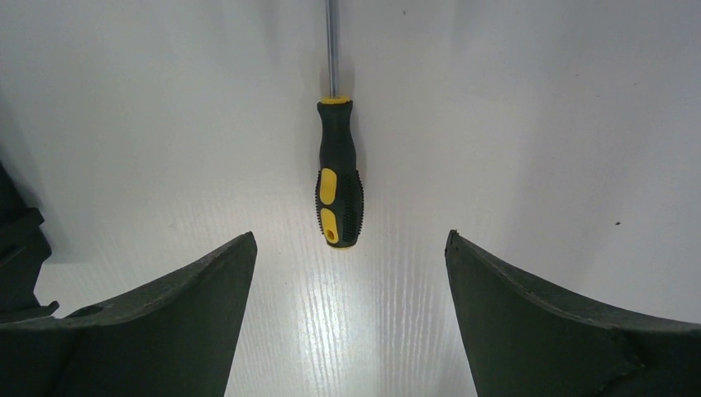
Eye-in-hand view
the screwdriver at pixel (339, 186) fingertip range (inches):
1.7
